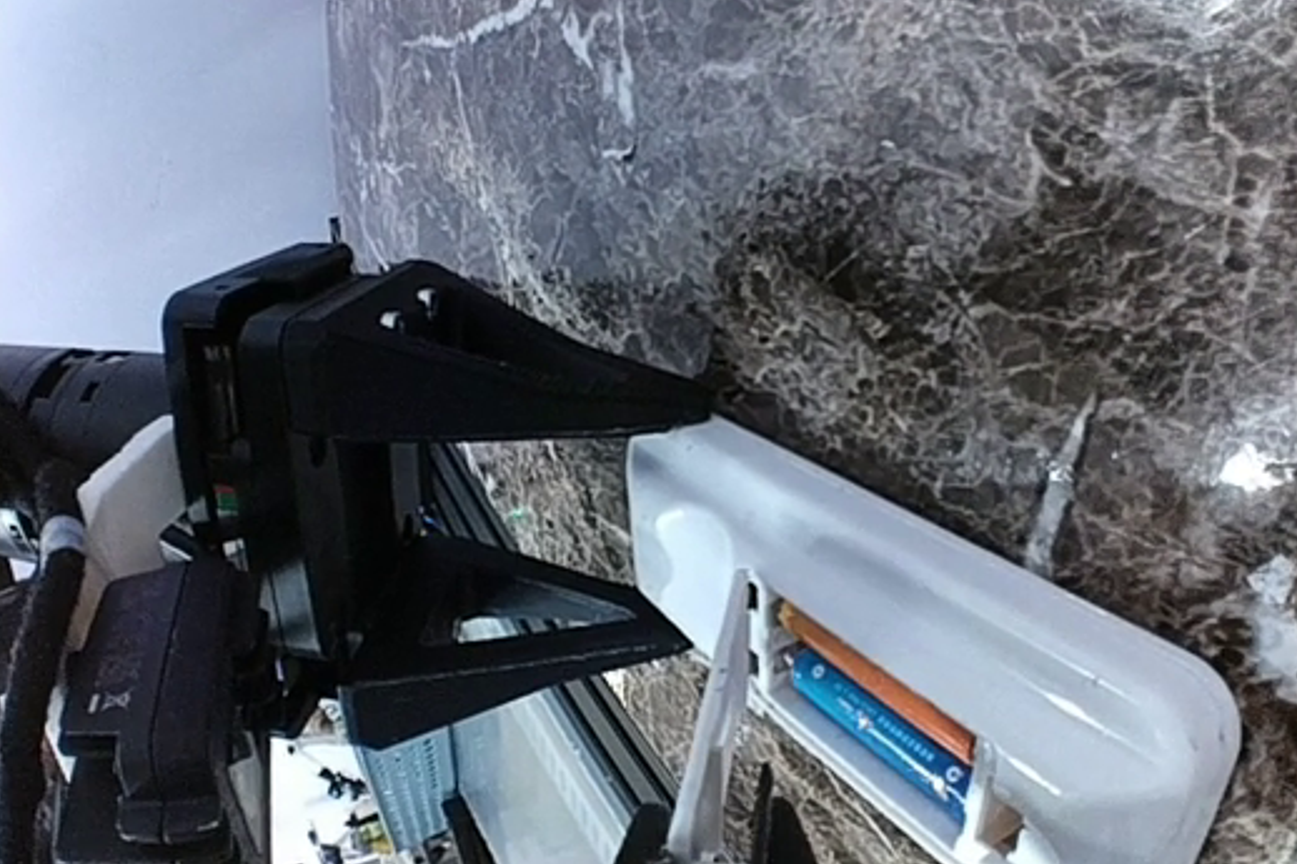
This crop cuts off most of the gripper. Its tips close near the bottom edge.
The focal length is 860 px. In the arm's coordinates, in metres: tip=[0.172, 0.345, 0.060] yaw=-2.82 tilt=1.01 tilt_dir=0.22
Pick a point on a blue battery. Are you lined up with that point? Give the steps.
Blue battery: at (830, 692)
Spot straight below the gripper: (918, 728)
Gap right in the picture ≈ -0.020 m
Gap up in the picture ≈ -0.006 m (measured parallel to the ground, though from here the point appears above the landing spot)
Picture right, in the arm's axes = (cos(yaw), sin(yaw)) = (cos(-2.82), sin(-2.82)) = (-0.949, -0.316)
Picture up, in the arm's axes = (-sin(yaw), cos(yaw)) = (0.316, -0.949)
Move = gap right × picture right + gap up × picture up = -0.020 × (-0.949, -0.316) + (-0.006) × (0.316, -0.949) = (0.017, 0.012) m
Target = tip + move = (0.172, 0.345) + (0.017, 0.012) = (0.189, 0.357) m
Length of the move = √(0.017² + 0.012²) = 0.021 m
Lined up (within 0.02 m)? 0.021 ≥ 0.02, so no
